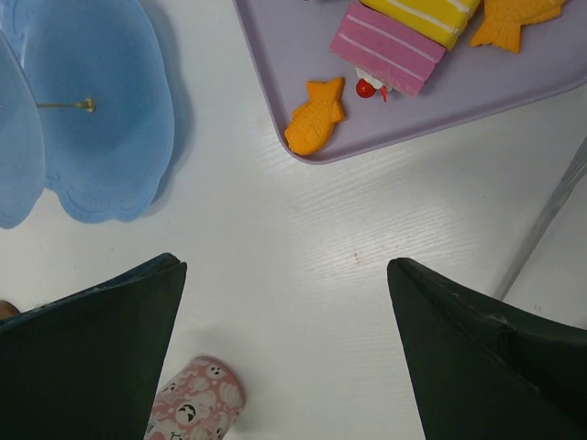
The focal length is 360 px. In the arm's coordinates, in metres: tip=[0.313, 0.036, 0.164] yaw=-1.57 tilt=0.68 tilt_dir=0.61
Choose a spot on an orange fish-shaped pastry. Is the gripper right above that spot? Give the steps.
Orange fish-shaped pastry: pixel (316, 114)
Spot straight below the gripper: (370, 184)
Offset right in the image ≈ -0.040 m
Offset up in the image ≈ 0.052 m
Image right, in the arm's axes = (cos(yaw), sin(yaw)) = (cos(-1.57), sin(-1.57)) = (0.001, -1.000)
Image up, in the arm's axes = (-sin(yaw), cos(yaw)) = (1.000, 0.001)
Move = offset right * image right + offset up * image up = -0.040 * (0.001, -1.000) + 0.052 * (1.000, 0.001) = (0.052, 0.040) m
Goal = tip + move = (0.313, 0.036) + (0.052, 0.040) = (0.365, 0.076) m
Length of the move = sqrt(0.052^2 + 0.040^2) = 0.066 m
Lined up (within 0.02 m)? 0.066 >= 0.02, so no
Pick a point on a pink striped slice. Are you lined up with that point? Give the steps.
Pink striped slice: pixel (390, 55)
Spot straight below the gripper: (370, 184)
Offset right in the image ≈ 0.013 m
Offset up in the image ≈ 0.090 m
Image right, in the arm's axes = (cos(yaw), sin(yaw)) = (cos(-1.57), sin(-1.57)) = (0.001, -1.000)
Image up, in the arm's axes = (-sin(yaw), cos(yaw)) = (1.000, 0.001)
Move = offset right * image right + offset up * image up = 0.013 * (0.001, -1.000) + 0.090 * (1.000, 0.001) = (0.090, -0.013) m
Goal = tip + move = (0.313, 0.036) + (0.090, -0.013) = (0.403, 0.023) m
Length of the move = sqrt(0.090^2 + (-0.013)^2) = 0.091 m
Lined up (within 0.02 m)? 0.091 >= 0.02, so no
